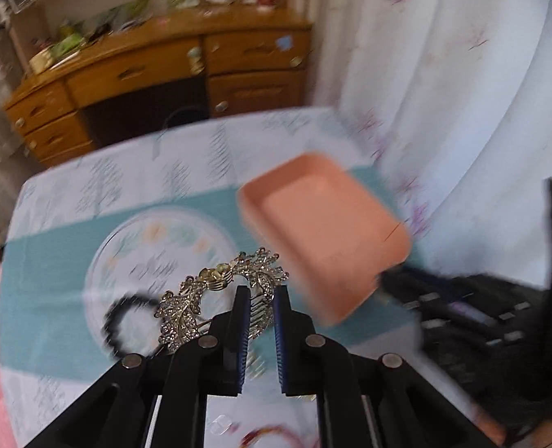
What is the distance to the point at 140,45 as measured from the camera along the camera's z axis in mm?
533

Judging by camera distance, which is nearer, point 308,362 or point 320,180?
point 308,362

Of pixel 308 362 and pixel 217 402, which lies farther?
pixel 217 402

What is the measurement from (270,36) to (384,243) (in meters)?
0.716

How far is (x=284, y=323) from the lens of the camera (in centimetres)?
9.2

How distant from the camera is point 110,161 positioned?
0.347 m

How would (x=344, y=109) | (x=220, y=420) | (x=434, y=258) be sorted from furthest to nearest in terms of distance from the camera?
(x=344, y=109)
(x=434, y=258)
(x=220, y=420)

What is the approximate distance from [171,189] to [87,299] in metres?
0.188

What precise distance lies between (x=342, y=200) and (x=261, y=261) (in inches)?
8.16

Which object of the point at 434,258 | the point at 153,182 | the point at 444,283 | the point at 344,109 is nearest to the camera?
the point at 444,283

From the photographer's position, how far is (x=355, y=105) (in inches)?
22.80

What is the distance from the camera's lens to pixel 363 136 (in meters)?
0.635

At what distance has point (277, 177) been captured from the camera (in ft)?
0.999

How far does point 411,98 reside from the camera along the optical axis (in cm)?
37.4

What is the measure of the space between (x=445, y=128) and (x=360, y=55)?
10.48 inches

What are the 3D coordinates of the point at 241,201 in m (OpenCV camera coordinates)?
(-0.039, -0.025, 0.278)

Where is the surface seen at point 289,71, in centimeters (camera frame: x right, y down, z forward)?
(5.3, -53.1, 75.6)

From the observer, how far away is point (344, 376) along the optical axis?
6.1 cm

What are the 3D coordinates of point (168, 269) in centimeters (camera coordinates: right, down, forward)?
(-12.3, 5.2, 26.5)

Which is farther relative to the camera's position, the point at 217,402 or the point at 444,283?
the point at 217,402

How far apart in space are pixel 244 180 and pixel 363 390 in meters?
0.304

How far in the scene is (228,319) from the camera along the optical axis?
93 millimetres
